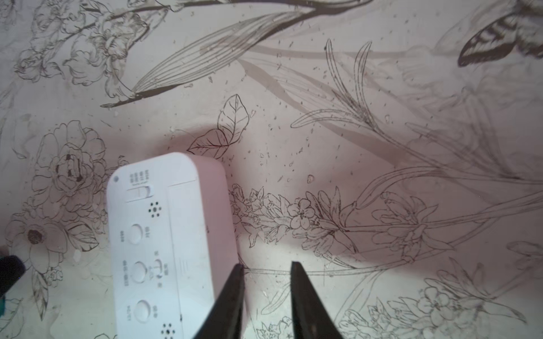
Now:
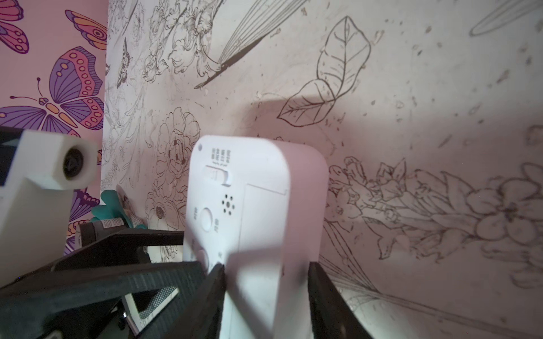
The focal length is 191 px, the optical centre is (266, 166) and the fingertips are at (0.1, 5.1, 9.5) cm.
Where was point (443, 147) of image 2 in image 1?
[279, 181]
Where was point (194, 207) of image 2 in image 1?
[120, 231]
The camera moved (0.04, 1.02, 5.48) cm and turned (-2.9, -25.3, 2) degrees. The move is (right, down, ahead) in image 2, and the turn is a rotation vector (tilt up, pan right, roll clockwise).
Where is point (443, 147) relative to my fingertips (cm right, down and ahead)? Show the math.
Match in image 1: (279, 181)
Lens distortion: small
With the camera's turn undone = (279, 181) rotated by (2.9, 25.3, -2) degrees = (373, 170)
Parallax in x = 373 - 443 = -70 px
Pixels from centre = 373 - 266 = 107 px
Depth = (focal length * move right - pixels from centre * move ahead) / parallax = (191 * 0.04 - 107 * 5.48) / (-70) = (7.64 - 586.36) / (-70) = -578.72 / (-70) = 8.3 cm
Right of the camera = (x - centre x) * depth / focal length = (443 - 266) * 8.3 / 191 = 7.7 cm
Down from the camera = (y - centre y) * depth / focal length = (147 - 166) * 8.3 / 191 = -0.8 cm
Offset = (right, down, depth) - fingertips = (7.7, -0.8, 8.3) - (0.1, 5.1, 9.5) = (7.6, -5.9, -1.2) cm
Is that point where the fingertips would close? no
